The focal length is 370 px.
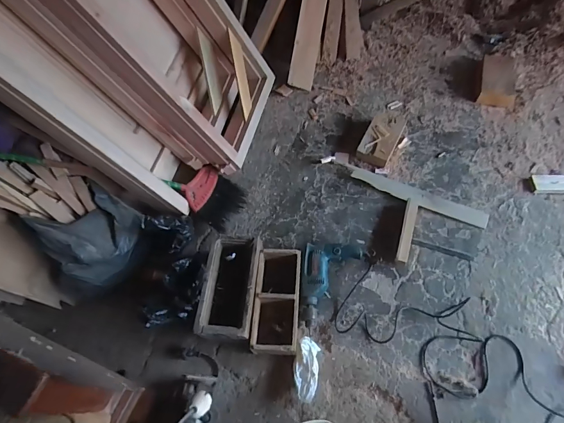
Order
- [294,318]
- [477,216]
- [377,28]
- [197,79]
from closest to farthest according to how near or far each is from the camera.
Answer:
[294,318] → [477,216] → [197,79] → [377,28]

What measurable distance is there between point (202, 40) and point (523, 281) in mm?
1384

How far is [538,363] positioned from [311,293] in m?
0.658

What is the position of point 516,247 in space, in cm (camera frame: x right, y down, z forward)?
(76.2, 11.7, 119.8)

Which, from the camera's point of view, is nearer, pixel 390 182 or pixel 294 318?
pixel 294 318

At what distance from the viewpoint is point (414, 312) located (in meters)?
1.133

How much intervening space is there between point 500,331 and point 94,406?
1068 millimetres

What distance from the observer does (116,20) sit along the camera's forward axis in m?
1.341

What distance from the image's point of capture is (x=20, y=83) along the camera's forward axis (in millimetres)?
1072

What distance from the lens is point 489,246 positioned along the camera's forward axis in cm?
120.2

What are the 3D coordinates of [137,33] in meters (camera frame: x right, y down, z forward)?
(-0.541, -0.666, 1.382)

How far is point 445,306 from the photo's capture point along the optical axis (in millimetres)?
1131

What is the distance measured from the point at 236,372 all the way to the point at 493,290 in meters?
0.817

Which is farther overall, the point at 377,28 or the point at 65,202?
the point at 377,28

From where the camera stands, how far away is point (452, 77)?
1.621 m

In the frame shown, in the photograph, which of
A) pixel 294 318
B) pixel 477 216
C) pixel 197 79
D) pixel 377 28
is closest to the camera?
pixel 294 318

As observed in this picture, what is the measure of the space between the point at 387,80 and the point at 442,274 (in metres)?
0.863

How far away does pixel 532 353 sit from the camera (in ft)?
3.435

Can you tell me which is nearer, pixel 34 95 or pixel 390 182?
pixel 34 95

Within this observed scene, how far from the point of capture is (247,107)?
1.424 meters

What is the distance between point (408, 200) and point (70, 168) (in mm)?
1110

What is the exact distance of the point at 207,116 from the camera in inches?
56.34

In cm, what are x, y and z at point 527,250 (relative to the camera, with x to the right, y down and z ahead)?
(79.4, 12.8, 119.5)
